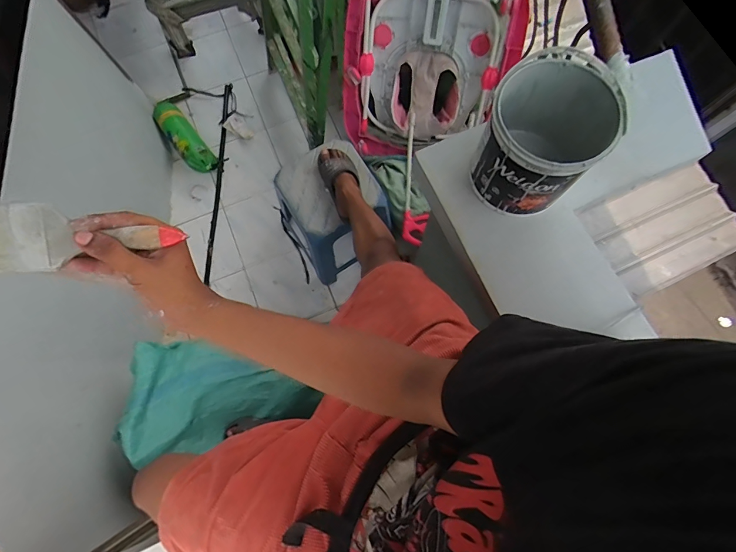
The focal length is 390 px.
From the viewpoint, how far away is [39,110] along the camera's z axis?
1.256 m

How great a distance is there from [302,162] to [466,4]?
0.720 metres

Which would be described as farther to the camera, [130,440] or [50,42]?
[50,42]

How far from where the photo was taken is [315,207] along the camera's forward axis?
3.967 ft

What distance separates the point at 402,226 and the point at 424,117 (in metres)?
0.397

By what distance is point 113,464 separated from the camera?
3.459 ft

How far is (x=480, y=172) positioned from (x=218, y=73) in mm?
1694

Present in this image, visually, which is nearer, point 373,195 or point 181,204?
point 373,195

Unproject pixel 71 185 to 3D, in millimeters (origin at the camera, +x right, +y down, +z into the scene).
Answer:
(-1040, -319, 1358)

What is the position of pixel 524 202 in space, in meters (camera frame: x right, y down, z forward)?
(0.265, -0.125, 0.652)

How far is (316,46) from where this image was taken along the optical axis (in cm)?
119.3

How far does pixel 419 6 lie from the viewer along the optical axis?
1.234 m

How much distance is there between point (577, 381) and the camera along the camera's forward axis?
24.7 centimetres

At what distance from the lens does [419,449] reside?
0.439 m

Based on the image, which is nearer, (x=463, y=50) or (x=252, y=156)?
(x=463, y=50)

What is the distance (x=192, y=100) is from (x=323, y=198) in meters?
1.092

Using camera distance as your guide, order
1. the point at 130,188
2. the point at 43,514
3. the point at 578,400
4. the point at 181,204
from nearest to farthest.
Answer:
the point at 578,400, the point at 43,514, the point at 130,188, the point at 181,204

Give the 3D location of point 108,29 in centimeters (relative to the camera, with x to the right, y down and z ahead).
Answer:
(-127.0, -120.8, 189.5)

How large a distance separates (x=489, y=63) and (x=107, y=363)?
151.9cm

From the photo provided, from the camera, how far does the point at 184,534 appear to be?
539 mm

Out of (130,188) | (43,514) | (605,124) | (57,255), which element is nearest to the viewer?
(57,255)

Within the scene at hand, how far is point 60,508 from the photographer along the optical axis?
0.928 metres

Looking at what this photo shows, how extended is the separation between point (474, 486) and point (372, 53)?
1384 mm
